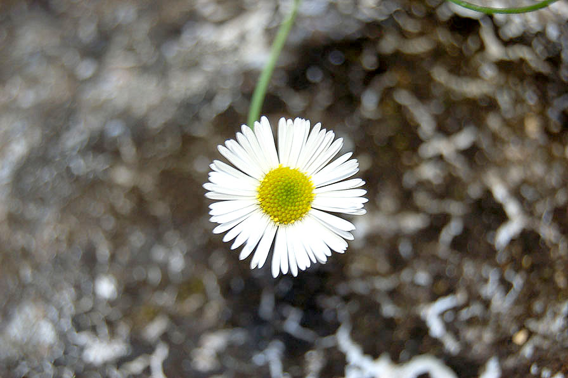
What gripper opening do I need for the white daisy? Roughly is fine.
20 millimeters

